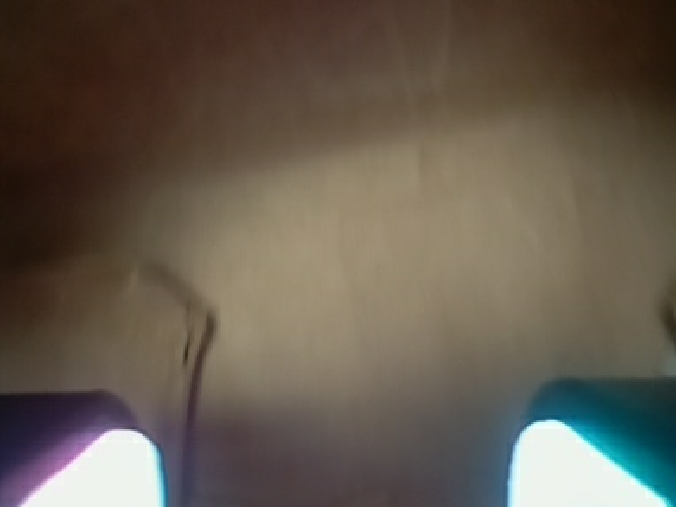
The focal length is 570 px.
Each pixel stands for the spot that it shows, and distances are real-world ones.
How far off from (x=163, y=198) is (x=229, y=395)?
0.043 metres

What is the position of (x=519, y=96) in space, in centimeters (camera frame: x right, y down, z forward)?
(3.6, -3.1, 11.4)

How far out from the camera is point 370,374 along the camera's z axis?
116 mm

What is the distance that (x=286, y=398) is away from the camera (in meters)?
0.116

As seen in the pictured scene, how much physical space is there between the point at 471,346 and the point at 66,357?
3.27 inches

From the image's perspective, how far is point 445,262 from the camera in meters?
0.117

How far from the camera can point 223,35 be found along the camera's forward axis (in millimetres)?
96

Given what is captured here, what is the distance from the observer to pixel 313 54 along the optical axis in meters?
0.102

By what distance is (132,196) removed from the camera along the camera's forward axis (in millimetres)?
118

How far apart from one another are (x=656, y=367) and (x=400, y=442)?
5.2cm

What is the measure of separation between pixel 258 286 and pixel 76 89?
5.1 cm

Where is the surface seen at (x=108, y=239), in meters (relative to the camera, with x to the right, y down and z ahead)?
(-0.048, -0.003, 0.118)

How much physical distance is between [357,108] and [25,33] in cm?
6.0

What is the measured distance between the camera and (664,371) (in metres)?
0.112

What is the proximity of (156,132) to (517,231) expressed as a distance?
0.246ft

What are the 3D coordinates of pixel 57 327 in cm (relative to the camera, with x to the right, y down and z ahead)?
(-5.9, 1.6, 11.7)

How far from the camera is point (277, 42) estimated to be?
0.324 ft

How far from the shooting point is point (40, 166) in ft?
0.371
